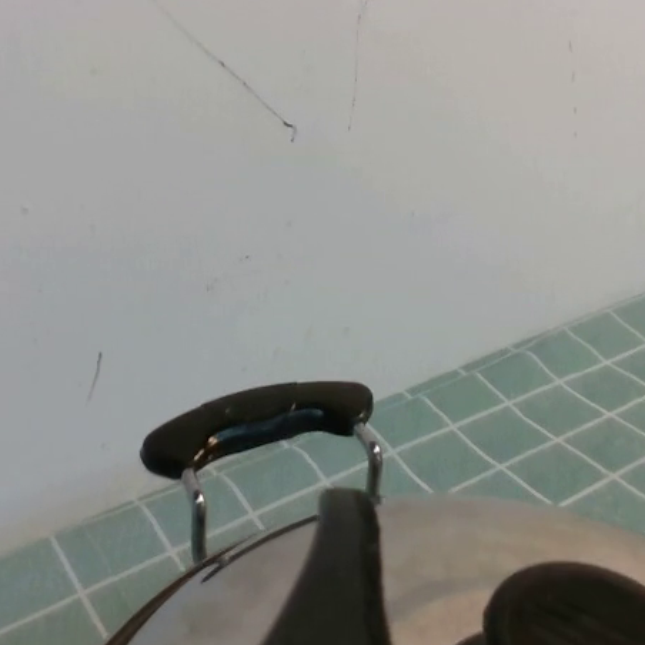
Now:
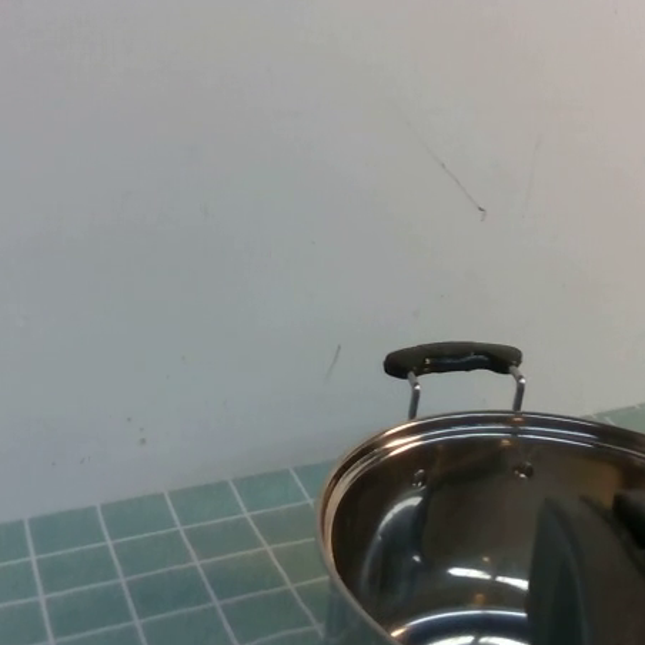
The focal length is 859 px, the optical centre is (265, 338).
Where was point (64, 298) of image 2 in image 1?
out of view
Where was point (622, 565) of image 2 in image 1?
on the gripper
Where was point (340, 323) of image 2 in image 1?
[96, 324]
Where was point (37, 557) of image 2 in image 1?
out of view
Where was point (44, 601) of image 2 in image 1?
out of view
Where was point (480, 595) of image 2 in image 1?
out of view
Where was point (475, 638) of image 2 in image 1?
out of view
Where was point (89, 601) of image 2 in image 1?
out of view
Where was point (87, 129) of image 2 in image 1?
out of view
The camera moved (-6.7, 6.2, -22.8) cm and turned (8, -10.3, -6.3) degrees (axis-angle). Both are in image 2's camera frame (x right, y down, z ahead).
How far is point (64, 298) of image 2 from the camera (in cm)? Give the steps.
Same point in image 1: out of view, so can't triangulate
Depth ≈ 58.4 cm
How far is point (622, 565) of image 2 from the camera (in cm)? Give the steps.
Same point in image 1: it moves with the camera, so can't triangulate
Depth ≈ 8.9 cm
